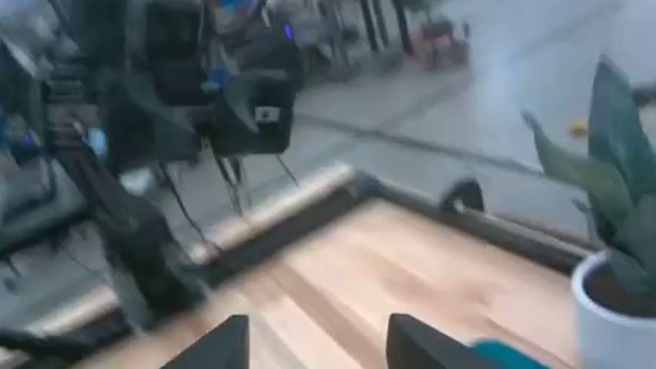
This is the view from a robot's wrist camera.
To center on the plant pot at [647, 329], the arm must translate right.
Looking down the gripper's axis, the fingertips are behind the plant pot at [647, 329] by 8.0 inches.
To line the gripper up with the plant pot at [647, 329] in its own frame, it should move 10.0 inches right and 4.5 inches down.
